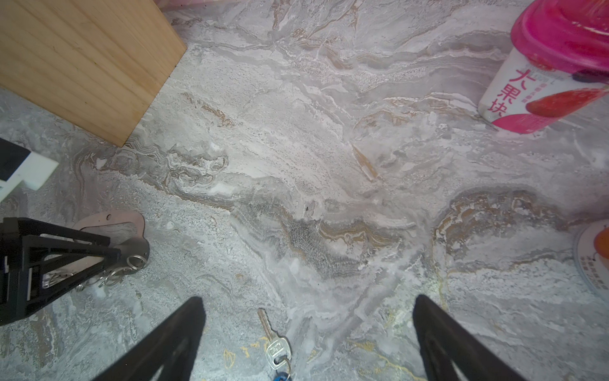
(1) In this picture, how far from the camera is the point at 202,159? Reply in plain English.
Solution: The camera sees the point at 202,159 at a depth of 30.5 cm.
(2) which of the point at 514,291 and the point at 152,265 does the camera see from farther away
Reply in plain English.
Solution: Of the point at 514,291 and the point at 152,265, the one farther from the camera is the point at 152,265.
(3) Please report the distance between the lens and the point at 258,177. Reply in plain English.
Solution: Looking through the camera, the point at 258,177 is about 28.0 cm away.
(4) If you measured straight from the point at 398,322 to the point at 152,265 with a ruler, what would you get? Reply in plain English.
Solution: The actual distance between the point at 398,322 and the point at 152,265 is close to 29.2 cm.
(5) Determine whether the point at 316,271 is located at a distance greater than 50 cm from the camera.
Solution: No
(6) How far from the point at 316,271 is the point at 514,291? Reply in plain English.
Solution: The straight-line distance between the point at 514,291 and the point at 316,271 is 18.4 cm.
(7) How far does the camera sit from the point at 398,322? Reply in plain English.
Solution: The depth of the point at 398,322 is 20.5 cm.
(8) Depth to the point at 453,53, please. Reply in plain English.
Solution: Measured from the camera, the point at 453,53 is 28.3 cm away.
